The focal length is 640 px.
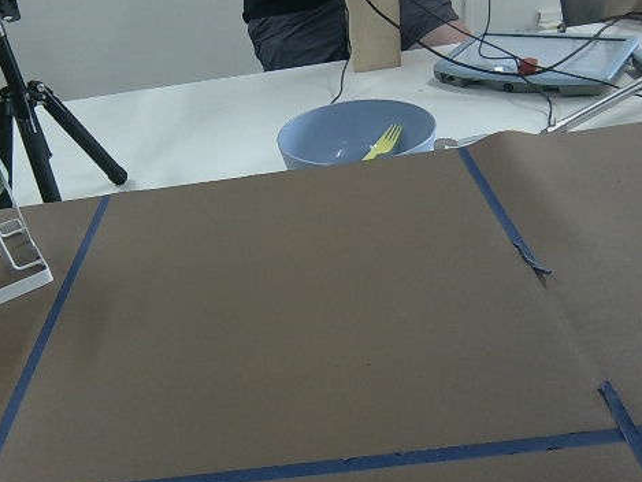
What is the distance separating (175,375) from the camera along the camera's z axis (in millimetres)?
456

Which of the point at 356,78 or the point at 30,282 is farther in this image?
the point at 356,78

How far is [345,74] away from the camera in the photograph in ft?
4.089

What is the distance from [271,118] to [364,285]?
65.1cm

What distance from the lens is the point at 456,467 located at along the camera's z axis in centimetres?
37.0

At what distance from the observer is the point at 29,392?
0.457 meters

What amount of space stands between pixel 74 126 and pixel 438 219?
552 mm

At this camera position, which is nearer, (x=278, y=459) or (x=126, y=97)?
(x=278, y=459)

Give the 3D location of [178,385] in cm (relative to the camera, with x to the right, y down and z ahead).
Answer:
(-10.2, 10.3, 44.8)

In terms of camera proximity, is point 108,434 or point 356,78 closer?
point 108,434

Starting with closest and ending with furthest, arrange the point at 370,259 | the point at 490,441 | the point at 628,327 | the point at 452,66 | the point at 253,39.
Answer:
the point at 490,441 < the point at 628,327 < the point at 370,259 < the point at 452,66 < the point at 253,39

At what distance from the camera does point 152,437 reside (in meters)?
0.410

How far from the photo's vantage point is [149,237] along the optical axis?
0.621m

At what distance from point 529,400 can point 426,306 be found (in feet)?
0.367

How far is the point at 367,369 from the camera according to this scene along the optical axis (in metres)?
0.443

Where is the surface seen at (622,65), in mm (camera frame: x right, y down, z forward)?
(475, -278, 1043)

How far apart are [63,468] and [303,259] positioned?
0.259 m

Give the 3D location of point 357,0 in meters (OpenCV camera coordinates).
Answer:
(0.066, -0.437, 1.180)

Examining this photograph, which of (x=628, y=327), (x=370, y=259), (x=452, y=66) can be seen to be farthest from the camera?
(x=452, y=66)

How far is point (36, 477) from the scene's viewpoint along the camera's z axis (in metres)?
0.392

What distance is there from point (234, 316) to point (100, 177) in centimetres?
57.6

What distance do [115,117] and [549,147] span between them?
83.5cm

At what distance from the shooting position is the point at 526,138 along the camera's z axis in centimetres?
70.0
